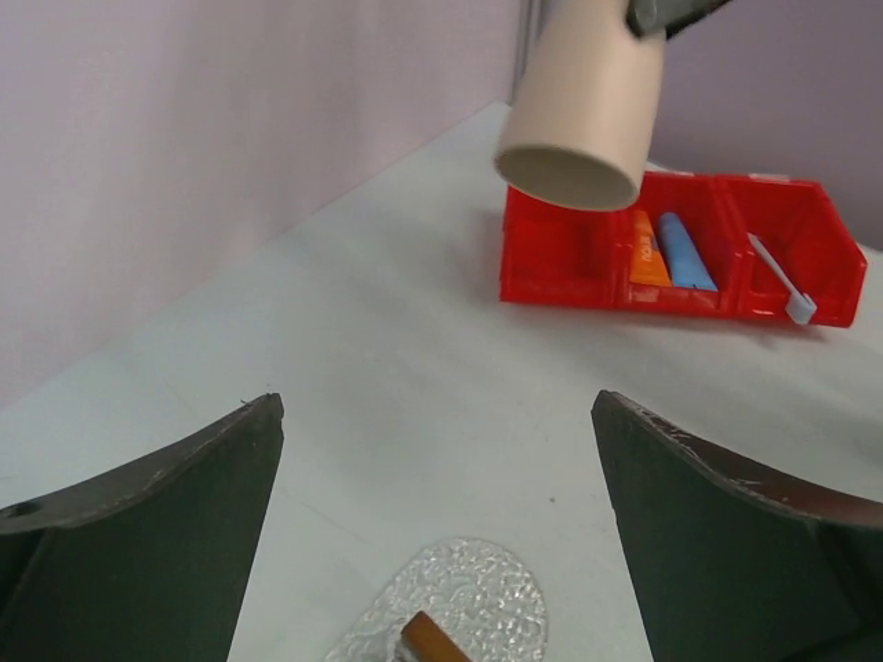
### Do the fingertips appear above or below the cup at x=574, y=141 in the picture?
In the picture, the fingertips are below the cup at x=574, y=141.

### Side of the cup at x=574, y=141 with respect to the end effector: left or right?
Right!

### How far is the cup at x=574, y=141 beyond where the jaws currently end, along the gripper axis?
Estimated 15.2 cm.

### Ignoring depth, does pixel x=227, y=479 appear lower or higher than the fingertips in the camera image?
In the camera image, pixel x=227, y=479 appears lower than the fingertips.

